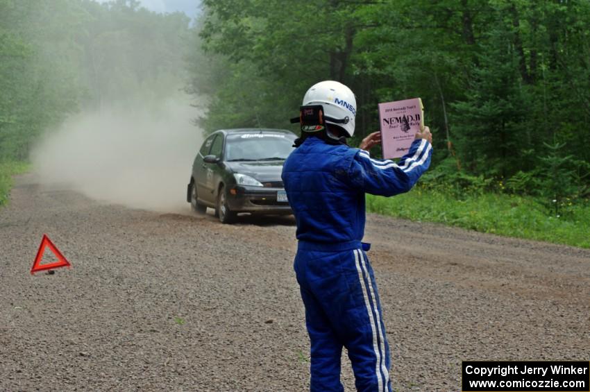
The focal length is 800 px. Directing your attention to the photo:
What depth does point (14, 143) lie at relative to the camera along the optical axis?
5391cm

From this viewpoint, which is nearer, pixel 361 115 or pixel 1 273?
pixel 1 273

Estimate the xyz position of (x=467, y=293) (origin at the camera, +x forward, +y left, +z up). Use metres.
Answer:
(8.73, -1.88, -1.06)

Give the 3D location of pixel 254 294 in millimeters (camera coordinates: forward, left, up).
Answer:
(8750, 444, -1078)

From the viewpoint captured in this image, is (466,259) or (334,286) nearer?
(334,286)

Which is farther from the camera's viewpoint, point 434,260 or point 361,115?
point 361,115

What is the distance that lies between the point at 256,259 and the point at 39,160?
58.3 m

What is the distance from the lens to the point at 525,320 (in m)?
7.34

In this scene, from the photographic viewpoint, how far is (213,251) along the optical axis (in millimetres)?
11875

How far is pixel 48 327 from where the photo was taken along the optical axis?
24.1 feet

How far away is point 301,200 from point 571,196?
576 inches

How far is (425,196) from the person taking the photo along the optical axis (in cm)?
2084

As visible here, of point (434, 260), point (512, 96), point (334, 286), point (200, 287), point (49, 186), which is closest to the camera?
point (334, 286)

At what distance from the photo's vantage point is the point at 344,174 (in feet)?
12.8

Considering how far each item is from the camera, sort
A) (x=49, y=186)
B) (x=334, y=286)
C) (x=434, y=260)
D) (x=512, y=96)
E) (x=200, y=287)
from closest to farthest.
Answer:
(x=334, y=286), (x=200, y=287), (x=434, y=260), (x=512, y=96), (x=49, y=186)

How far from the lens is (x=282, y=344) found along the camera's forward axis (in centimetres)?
654

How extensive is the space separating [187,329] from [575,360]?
3.27 meters

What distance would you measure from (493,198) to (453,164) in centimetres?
377

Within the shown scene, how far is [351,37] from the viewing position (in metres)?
33.6

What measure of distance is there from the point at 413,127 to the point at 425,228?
460 inches

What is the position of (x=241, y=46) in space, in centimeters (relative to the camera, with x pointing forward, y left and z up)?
(3834, 258, 715)

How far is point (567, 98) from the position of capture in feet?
71.9

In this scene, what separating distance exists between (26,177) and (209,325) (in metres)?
38.0
